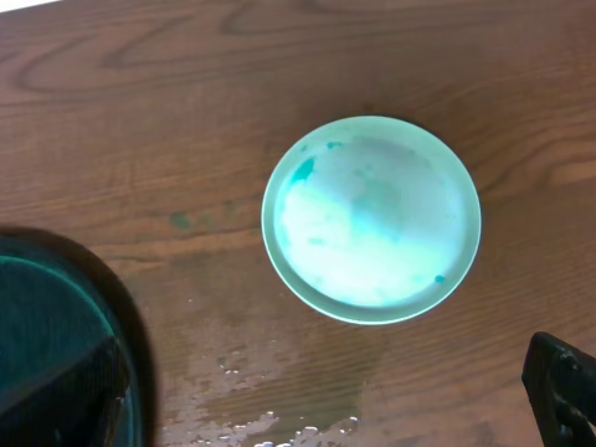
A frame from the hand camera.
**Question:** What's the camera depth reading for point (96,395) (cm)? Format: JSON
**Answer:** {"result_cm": 8.6}

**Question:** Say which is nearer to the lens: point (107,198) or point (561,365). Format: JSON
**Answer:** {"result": "point (561,365)"}

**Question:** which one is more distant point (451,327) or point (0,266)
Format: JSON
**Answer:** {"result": "point (0,266)"}

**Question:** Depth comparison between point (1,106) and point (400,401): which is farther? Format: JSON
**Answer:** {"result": "point (1,106)"}

